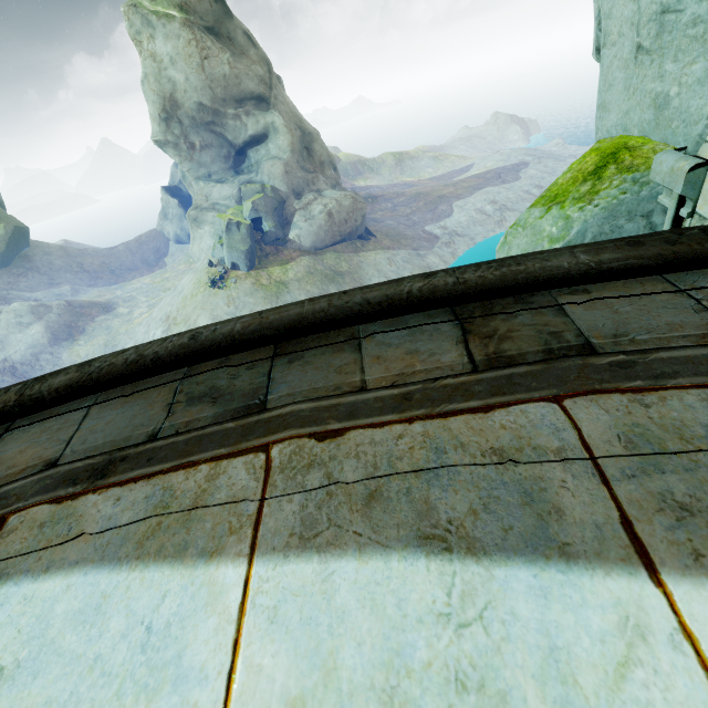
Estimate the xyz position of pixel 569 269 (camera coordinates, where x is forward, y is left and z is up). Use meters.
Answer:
(1.60, -0.98, 0.38)

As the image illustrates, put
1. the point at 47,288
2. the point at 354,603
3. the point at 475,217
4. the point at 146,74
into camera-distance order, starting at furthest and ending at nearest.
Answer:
the point at 47,288, the point at 475,217, the point at 146,74, the point at 354,603

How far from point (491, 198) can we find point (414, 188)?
14.1m

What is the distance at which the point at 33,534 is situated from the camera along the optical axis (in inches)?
47.2

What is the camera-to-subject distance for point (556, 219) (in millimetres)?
3434

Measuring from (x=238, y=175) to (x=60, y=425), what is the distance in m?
40.1

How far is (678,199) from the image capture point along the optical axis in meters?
2.35

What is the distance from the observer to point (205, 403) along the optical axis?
5.17ft

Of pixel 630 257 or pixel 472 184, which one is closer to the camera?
pixel 630 257

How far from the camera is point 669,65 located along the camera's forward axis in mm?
2842

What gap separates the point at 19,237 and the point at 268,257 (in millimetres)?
41595

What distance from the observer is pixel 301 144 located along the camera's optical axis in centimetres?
3606

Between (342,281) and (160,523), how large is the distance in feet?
104

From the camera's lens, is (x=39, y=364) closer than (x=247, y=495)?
No

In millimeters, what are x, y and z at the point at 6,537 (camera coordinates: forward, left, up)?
(1220, 1199, -631)

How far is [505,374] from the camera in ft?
4.21

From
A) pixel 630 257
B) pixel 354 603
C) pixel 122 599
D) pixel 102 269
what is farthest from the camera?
pixel 102 269

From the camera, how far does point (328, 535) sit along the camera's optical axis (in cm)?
96

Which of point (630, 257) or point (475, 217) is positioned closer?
point (630, 257)

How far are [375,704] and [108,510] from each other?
1036mm

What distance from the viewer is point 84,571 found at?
41.0 inches

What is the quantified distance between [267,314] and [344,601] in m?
1.46

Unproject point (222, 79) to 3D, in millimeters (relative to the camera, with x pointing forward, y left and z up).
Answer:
(32656, 12093, 25360)
